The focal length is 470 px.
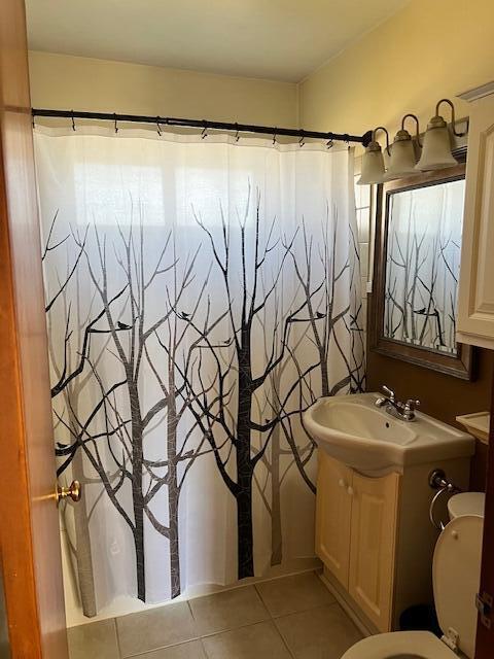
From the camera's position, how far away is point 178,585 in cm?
213

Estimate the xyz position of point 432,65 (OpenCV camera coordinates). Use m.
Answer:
(0.71, -1.01, 1.79)

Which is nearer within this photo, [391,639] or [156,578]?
[391,639]

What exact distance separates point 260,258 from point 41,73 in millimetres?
1408

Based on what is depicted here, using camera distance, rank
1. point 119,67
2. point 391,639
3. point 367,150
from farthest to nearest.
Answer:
point 119,67 > point 367,150 > point 391,639

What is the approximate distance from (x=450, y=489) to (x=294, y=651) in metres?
0.96

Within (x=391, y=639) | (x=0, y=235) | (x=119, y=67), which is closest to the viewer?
(x=0, y=235)

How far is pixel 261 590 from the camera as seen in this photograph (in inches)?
91.0

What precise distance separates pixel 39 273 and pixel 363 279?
160cm

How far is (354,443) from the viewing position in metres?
1.68

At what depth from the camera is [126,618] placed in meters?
2.14

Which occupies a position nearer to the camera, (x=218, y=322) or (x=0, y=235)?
(x=0, y=235)

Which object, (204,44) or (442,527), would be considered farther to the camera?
(204,44)

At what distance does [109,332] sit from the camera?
1.90 metres

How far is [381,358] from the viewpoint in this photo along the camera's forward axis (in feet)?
7.29

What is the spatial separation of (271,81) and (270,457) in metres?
2.03

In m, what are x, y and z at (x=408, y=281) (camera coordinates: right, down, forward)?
(0.69, -0.21, 2.02)

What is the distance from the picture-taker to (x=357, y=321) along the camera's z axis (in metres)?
2.29

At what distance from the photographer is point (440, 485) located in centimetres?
171

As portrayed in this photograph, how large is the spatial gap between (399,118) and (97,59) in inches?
58.8

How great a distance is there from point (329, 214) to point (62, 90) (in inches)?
56.7

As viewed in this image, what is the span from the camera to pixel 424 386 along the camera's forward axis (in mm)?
1958

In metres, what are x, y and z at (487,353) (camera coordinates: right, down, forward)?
(0.83, 0.08, 1.63)
